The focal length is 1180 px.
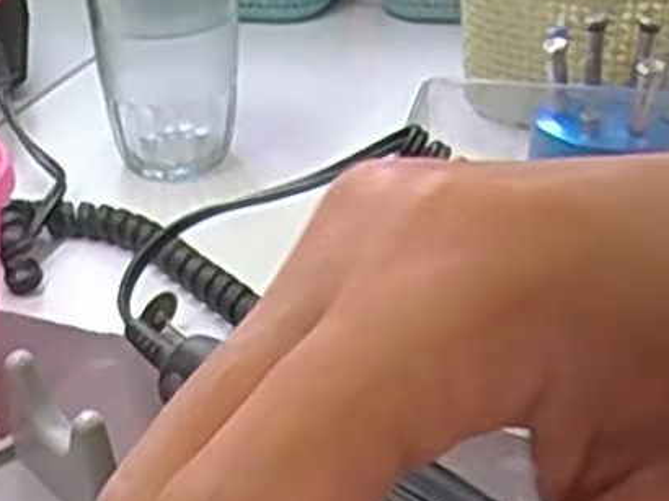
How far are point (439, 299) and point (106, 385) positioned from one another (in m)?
0.26

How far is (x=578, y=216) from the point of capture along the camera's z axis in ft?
0.46

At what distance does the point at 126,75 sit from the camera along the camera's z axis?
49.5cm

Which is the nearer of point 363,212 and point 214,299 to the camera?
point 363,212

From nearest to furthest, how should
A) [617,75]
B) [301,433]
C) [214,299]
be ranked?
[301,433]
[214,299]
[617,75]

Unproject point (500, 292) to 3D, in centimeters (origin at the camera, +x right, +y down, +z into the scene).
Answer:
(1.8, 0.5, 13.2)

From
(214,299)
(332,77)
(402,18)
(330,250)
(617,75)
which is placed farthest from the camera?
(402,18)

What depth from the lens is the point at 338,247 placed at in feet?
0.51

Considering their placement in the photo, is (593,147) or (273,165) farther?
(273,165)

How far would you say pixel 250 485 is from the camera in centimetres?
12.8

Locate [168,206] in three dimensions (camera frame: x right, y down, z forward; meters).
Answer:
(-0.070, -0.019, 0.494)

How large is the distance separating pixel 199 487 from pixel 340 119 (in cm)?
43.6

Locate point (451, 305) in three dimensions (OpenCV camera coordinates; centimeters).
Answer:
(1.3, 0.6, 13.2)

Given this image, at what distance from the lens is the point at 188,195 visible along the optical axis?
0.50 m

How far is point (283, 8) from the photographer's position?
0.66 meters

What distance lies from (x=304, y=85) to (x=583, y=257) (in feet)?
1.49

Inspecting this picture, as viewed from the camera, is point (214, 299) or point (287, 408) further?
point (214, 299)

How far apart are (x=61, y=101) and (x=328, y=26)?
0.17 metres

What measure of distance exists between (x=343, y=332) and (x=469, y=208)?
0.79 inches

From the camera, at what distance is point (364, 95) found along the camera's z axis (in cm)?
58.6

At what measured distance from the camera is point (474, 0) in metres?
0.53

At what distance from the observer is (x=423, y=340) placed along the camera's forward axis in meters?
0.13
